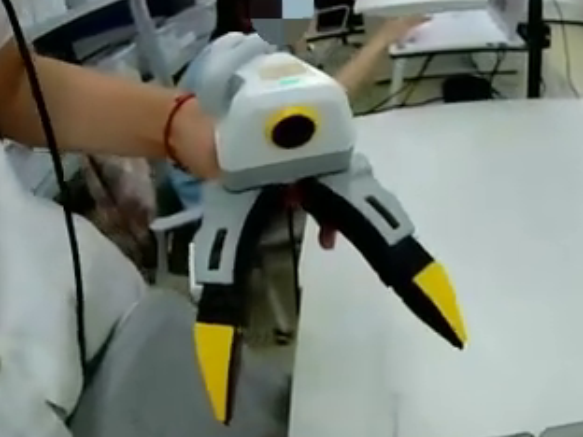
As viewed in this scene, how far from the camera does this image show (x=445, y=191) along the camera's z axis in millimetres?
488

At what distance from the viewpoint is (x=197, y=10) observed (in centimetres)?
261.6

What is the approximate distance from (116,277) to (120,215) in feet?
2.62

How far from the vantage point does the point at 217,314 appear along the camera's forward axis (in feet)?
0.62

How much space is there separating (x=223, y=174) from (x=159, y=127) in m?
0.11

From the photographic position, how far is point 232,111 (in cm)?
19.0

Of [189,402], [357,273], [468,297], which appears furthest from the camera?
[357,273]

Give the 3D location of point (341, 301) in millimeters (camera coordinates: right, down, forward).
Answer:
(50, 86, 402)

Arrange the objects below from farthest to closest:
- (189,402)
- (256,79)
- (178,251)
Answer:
(178,251) → (189,402) → (256,79)

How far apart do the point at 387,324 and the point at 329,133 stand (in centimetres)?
22.5

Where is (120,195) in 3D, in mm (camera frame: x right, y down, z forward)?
(-455, -74, 980)

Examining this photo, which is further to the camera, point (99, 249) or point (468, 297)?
point (468, 297)

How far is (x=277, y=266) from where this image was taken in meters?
1.43

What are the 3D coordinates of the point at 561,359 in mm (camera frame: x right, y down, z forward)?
(230, 119, 267)

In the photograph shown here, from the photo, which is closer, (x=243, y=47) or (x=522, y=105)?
(x=243, y=47)

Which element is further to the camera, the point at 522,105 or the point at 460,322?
the point at 522,105

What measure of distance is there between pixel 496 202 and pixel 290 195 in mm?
315

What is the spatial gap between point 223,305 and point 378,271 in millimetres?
93

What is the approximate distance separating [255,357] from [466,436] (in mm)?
192

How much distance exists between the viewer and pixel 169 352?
277 millimetres

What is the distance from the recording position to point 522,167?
0.49 metres

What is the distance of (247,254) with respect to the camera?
21.6 cm

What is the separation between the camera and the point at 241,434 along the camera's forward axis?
0.968ft
